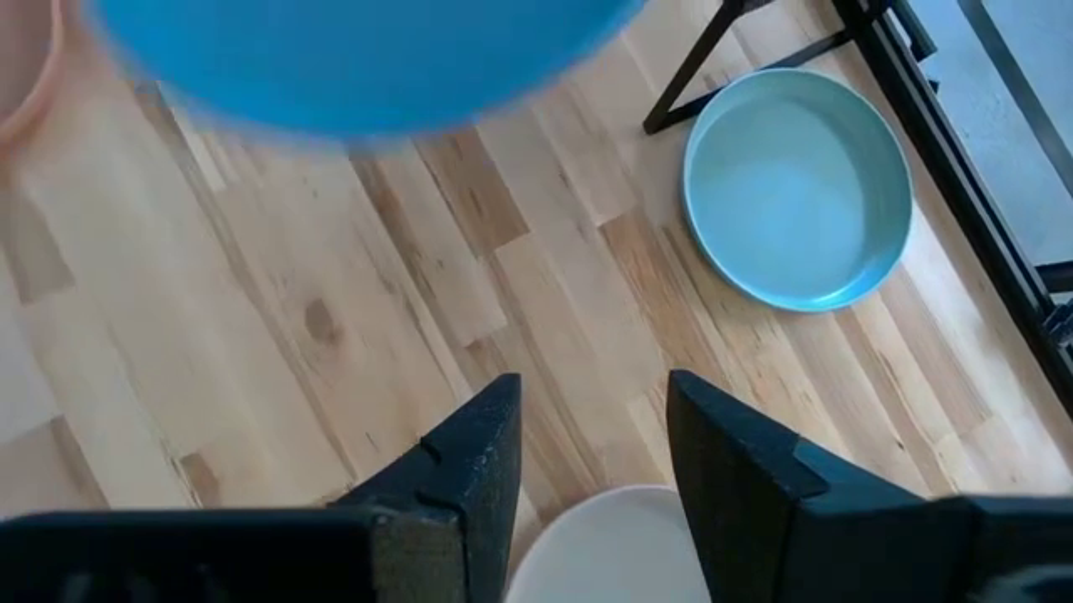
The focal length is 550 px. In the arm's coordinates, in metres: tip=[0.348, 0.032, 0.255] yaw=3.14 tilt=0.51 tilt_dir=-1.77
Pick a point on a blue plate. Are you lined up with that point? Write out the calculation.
Blue plate: at (798, 185)
Going straight down, the gripper lands at: (519, 385)
Offset right in the image ≈ 0.216 m
Offset up in the image ≈ 0.153 m
Image right, in the arm's axes = (cos(yaw), sin(yaw)) = (cos(3.14), sin(3.14)) = (-1.000, 0.002)
Image up, in the arm's axes = (-sin(yaw), cos(yaw)) = (-0.002, -1.000)
Move = offset right × image right + offset up × image up = 0.216 × (-1.000, 0.002) + 0.153 × (-0.002, -1.000) = (-0.216, -0.153) m
Goal = tip + move = (0.348, 0.032) + (-0.216, -0.153) = (0.132, -0.121) m
Distance to move = √((-0.216)² + (-0.153)²) = 0.265 m
Lined up (within 0.02 m)? 0.265 ≥ 0.02, so no
